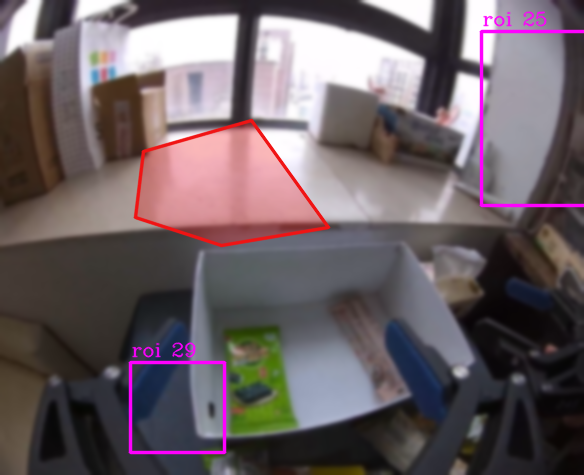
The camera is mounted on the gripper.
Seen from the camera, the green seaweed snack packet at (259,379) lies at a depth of 10.1 inches.
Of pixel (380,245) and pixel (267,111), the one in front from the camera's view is pixel (380,245).
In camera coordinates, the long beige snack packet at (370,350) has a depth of 11.8 inches.
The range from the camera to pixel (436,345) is 9.8 inches.
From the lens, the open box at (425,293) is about 11.2 inches away.
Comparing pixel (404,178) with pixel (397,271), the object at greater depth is pixel (404,178).
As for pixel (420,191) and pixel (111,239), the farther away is pixel (420,191).
